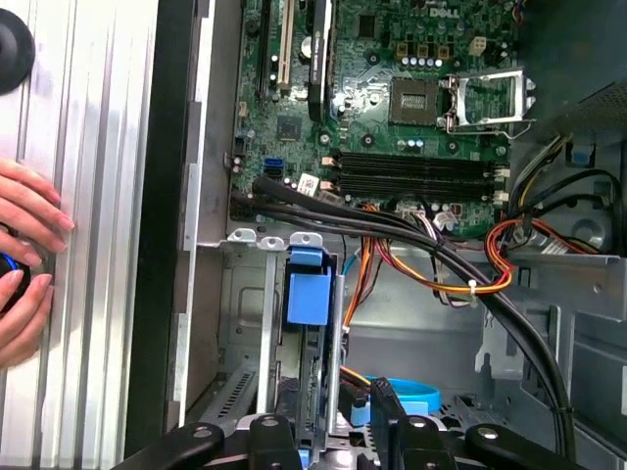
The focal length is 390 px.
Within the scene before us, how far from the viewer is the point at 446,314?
0.359 m

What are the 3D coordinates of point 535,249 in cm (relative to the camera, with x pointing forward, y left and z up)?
(31.8, -18.3, -0.8)

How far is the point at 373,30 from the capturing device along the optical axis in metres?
0.349

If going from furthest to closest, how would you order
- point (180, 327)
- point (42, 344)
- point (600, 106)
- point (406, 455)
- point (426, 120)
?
1. point (42, 344)
2. point (426, 120)
3. point (600, 106)
4. point (180, 327)
5. point (406, 455)

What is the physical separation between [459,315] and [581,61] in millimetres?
221

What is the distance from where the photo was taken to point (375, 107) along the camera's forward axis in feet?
1.141

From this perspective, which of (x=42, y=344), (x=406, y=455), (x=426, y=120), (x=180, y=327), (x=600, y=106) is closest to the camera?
(x=406, y=455)

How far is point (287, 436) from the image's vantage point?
97 mm

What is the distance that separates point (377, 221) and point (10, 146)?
36.1 cm

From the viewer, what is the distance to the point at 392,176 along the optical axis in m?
0.341

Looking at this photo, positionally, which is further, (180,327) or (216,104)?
(216,104)

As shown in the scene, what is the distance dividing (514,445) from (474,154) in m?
0.292

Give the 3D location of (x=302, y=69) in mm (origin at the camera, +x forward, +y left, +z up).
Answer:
(348, 10, 154)

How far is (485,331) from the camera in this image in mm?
298

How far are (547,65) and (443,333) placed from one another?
9.48 inches

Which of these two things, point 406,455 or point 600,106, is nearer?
point 406,455

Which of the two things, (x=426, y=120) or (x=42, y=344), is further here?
(x=42, y=344)

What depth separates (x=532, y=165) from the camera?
13.24 inches

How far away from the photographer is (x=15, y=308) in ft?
1.087

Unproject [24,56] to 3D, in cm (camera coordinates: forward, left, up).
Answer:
(36.9, 27.8, 17.7)

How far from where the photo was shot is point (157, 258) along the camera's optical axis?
19.0 centimetres

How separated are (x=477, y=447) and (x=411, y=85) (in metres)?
0.315

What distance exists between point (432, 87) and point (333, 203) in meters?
0.159
